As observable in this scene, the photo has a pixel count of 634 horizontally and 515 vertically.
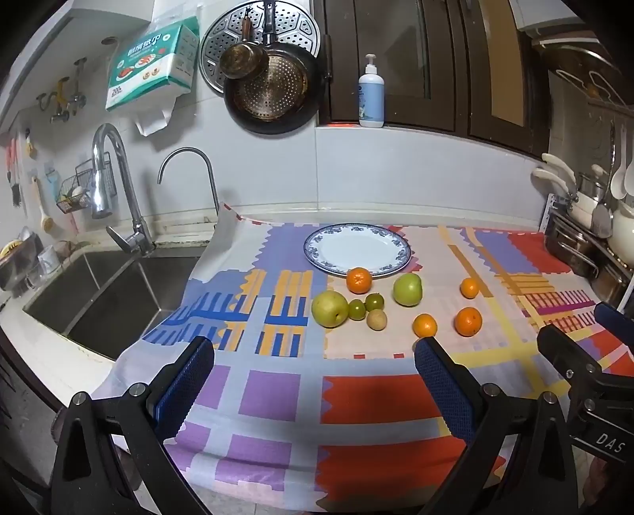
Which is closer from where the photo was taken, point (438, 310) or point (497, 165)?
point (438, 310)

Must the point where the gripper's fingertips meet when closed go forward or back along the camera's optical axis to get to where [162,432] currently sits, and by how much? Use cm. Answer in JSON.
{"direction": "back", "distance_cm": 7.7}

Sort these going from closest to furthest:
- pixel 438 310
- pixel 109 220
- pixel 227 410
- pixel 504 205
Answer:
pixel 227 410 < pixel 438 310 < pixel 504 205 < pixel 109 220

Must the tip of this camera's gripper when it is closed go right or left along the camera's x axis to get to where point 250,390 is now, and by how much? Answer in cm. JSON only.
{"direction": "left", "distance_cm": 7.2}

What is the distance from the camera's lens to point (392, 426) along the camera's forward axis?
0.654 ft

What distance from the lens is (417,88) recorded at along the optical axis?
456mm

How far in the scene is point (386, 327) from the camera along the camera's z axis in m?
0.318

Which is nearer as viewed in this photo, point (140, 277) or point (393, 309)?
point (393, 309)

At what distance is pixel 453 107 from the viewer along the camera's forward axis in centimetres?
45.5

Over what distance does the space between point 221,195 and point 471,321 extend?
0.612m

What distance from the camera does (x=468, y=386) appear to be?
6.5cm

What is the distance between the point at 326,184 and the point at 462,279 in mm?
369

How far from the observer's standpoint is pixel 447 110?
46.4 centimetres

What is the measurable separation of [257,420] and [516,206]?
795 mm

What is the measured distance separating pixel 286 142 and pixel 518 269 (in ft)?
2.017

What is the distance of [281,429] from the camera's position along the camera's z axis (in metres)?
0.205

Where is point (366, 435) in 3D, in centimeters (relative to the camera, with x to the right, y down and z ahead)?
(5.2, 16.4, 19.5)

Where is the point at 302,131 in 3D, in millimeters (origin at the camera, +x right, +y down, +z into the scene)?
(-26, -310, 485)

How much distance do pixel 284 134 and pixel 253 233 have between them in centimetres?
25.0

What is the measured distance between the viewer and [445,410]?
0.071 meters

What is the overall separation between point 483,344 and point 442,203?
40.3 centimetres

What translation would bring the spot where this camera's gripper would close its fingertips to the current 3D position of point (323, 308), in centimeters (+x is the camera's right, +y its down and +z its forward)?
(1.2, 1.4, 17.5)

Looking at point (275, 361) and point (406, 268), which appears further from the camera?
point (406, 268)

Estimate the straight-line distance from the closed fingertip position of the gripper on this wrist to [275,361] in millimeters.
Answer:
175

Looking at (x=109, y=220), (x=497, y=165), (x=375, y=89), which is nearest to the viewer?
(x=375, y=89)

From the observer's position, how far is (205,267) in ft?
1.542

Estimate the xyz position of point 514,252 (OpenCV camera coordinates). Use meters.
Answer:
(0.521, -0.042, 0.472)
